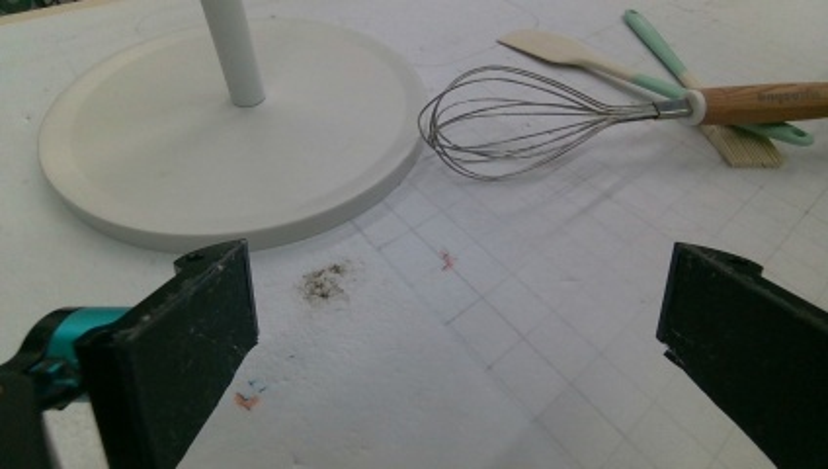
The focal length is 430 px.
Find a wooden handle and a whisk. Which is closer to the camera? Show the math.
Wooden handle: at (780, 102), depth: about 23.9 cm
Whisk: at (506, 120), depth: about 26.4 cm
Comparison: 23.9 < 26.4
Answer: wooden handle
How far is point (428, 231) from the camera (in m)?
0.203
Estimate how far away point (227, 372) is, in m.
0.080
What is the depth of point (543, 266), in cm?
19.3
